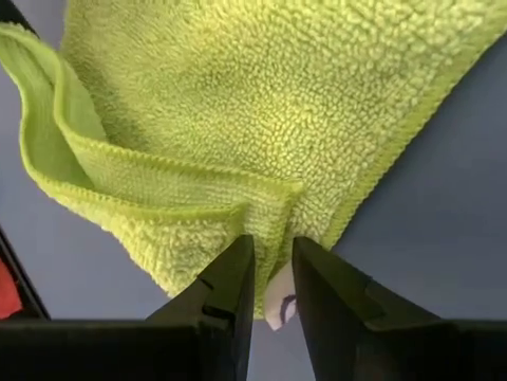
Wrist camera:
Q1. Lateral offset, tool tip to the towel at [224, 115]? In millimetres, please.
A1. That's 16mm left.

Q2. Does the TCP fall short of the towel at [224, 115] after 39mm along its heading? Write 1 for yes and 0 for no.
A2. 0

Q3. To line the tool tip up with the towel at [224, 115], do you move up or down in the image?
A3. In the picture, up.

